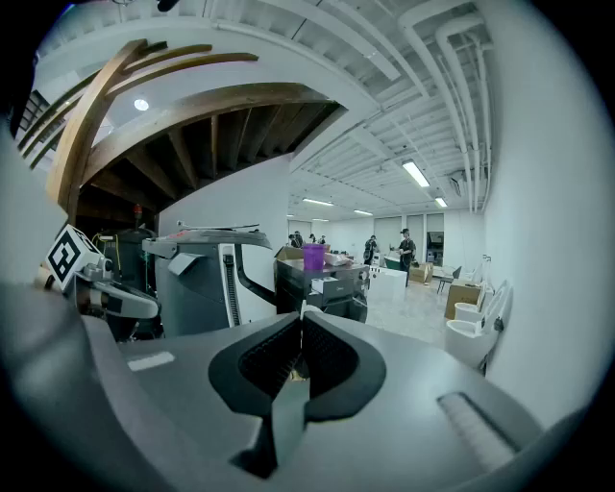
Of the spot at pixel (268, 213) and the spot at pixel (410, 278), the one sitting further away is the spot at pixel (410, 278).
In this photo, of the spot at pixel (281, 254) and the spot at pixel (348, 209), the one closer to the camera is the spot at pixel (281, 254).
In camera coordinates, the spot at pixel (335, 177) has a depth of 334 centimetres.
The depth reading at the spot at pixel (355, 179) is 333 centimetres.
